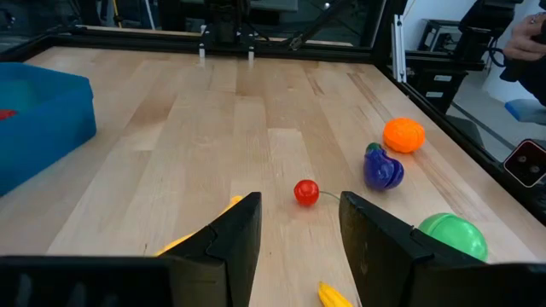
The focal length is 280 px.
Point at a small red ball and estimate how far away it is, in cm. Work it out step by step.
Position in the image: (305, 188)
Edges: (306, 180), (306, 206)
Span in the image = 206 − 180 = 26 px
Actual span ≈ 2.6 cm
Distance from the camera = focal length × actual span ÷ span in the image = 280 × 2.6 ÷ 26 = 28.0 cm
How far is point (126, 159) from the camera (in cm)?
31.1
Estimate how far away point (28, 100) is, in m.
0.347
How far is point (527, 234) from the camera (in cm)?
27.2
